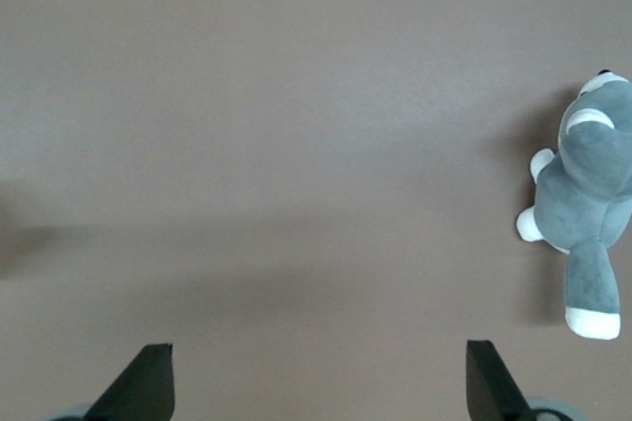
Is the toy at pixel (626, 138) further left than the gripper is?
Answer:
No.
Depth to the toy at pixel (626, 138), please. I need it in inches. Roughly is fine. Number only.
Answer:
18
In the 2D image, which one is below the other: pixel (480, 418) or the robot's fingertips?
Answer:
Pixel (480, 418).
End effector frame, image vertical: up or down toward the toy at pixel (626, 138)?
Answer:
up
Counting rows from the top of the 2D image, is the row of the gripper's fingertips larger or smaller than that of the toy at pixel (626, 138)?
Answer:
Larger.
